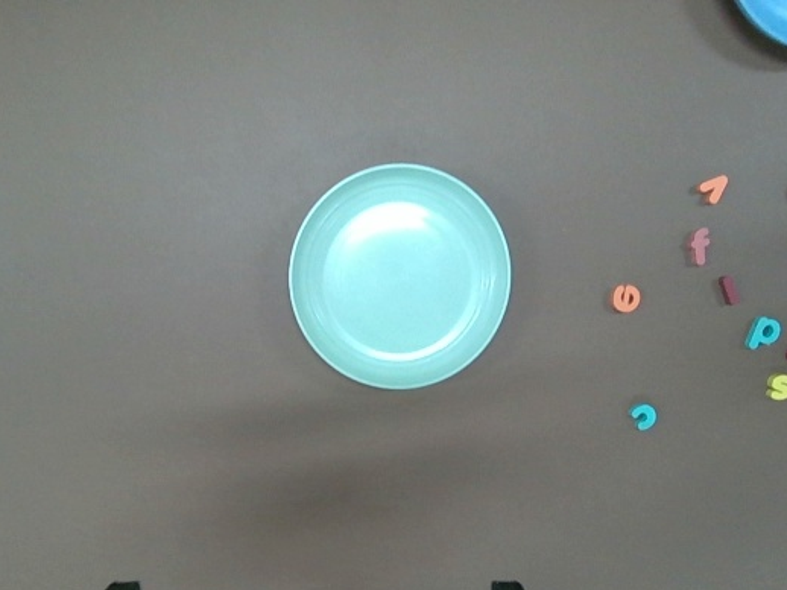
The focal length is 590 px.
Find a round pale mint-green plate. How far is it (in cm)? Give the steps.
Location: (400, 259)
Edge pixels: (400, 164), (400, 388)
Size in pixels = 388 − 164 = 224 px
Physical size ≈ 19.8 cm
Distance = focal length × physical size ÷ size in pixels = 590 × 19.8 ÷ 224 = 52.2 cm
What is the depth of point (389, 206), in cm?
52.8
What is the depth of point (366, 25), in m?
0.507
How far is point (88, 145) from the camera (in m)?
0.520
